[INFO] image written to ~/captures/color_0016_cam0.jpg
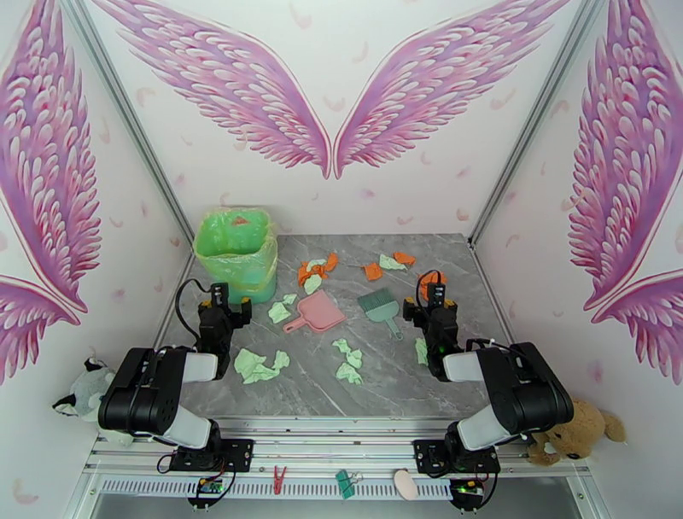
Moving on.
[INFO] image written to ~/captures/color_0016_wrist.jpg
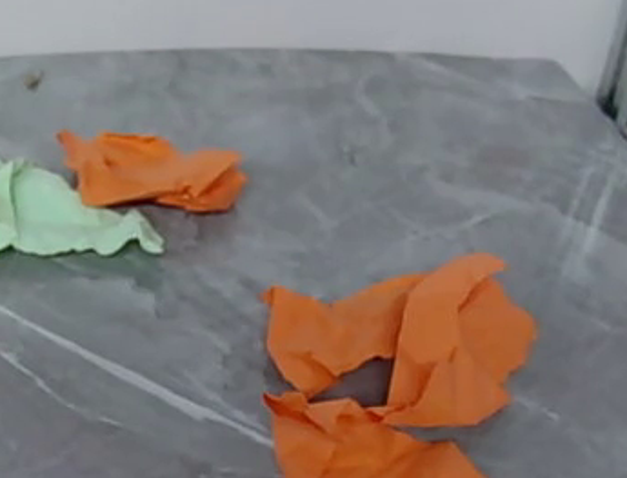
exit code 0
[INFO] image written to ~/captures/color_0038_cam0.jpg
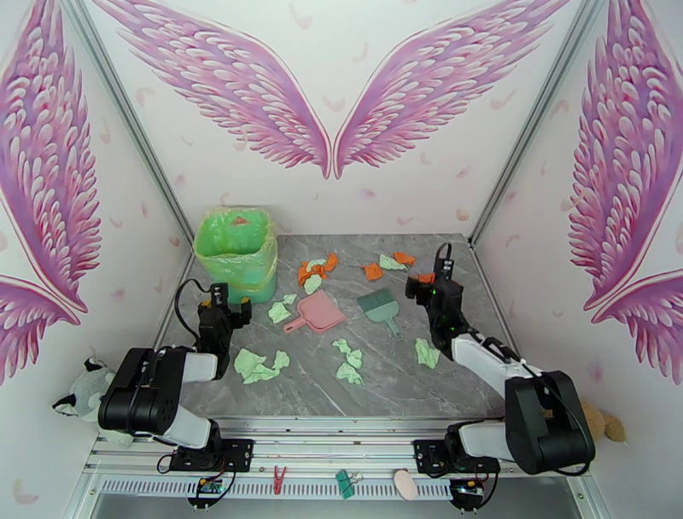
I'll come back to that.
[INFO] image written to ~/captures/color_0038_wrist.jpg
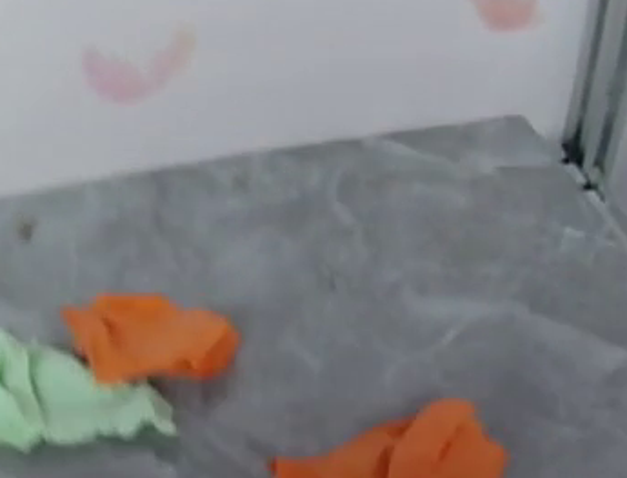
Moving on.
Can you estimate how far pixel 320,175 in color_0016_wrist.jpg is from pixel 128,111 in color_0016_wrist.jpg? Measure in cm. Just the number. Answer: 11
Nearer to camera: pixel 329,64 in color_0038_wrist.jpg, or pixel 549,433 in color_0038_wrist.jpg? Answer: pixel 549,433 in color_0038_wrist.jpg
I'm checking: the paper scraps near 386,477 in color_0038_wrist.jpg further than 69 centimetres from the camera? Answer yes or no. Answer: no
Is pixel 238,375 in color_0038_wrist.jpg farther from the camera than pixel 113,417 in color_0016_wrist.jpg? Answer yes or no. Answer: yes
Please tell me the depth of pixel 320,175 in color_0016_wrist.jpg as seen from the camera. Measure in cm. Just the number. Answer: 35
